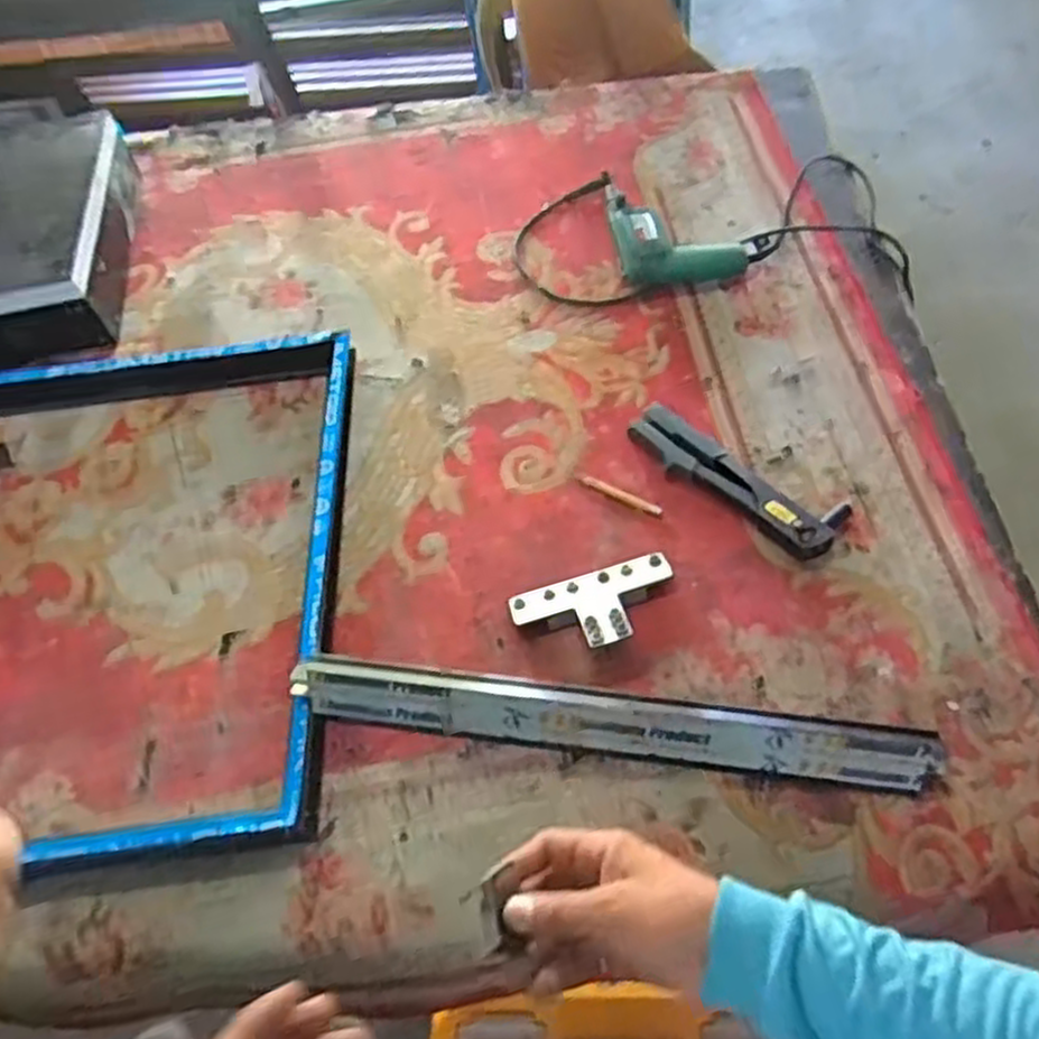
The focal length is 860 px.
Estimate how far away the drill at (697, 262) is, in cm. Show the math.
Edge pixels: (605, 206), (759, 261)
Actual size ≈ 21.2 cm
Size in the image = √((759 − 605)² + (261 − 206)²) = 164 px
Depth = focal length × actual size / size in the image = 860 × 21.2 / 164 = 111.2 cm
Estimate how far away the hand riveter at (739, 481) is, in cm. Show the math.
Edge pixels: (628, 429), (836, 538)
Actual size ≈ 24.3 cm
Size in the image = √((836 − 628)² + (538 − 429)²) = 235 px
Depth = focal length × actual size / size in the image = 860 × 24.3 / 235 = 88.9 cm
